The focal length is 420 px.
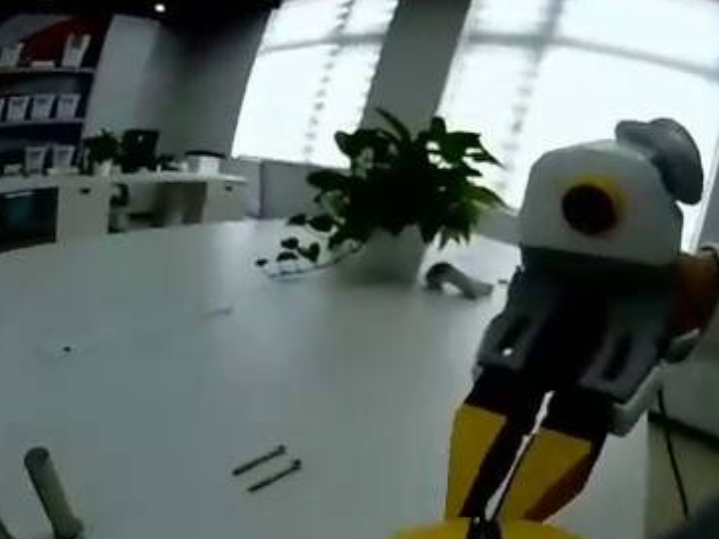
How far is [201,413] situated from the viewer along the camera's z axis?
347 millimetres

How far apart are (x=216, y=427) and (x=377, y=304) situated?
0.424 meters

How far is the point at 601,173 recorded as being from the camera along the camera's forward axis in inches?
5.66

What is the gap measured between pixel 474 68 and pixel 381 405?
2662mm

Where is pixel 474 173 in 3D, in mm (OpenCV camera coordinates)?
(229, -204, 835)

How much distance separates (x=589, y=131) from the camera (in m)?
2.078

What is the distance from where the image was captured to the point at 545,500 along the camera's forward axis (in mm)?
111

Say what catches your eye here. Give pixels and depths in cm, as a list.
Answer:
- potted plant [401,189]: 84.9 cm

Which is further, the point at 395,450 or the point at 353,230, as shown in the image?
the point at 353,230

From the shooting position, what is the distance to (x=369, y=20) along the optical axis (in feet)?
10.167

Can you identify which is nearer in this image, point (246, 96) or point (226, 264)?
point (226, 264)

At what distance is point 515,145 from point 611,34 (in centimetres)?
97.1

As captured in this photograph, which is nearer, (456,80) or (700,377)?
(700,377)

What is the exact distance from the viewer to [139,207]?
4.085m

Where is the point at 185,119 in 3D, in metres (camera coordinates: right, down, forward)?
(-2.332, -1.938, 4.855)

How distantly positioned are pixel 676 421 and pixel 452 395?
220.2 cm

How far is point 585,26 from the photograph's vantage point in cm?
203.4

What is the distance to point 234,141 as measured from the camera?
4186 millimetres
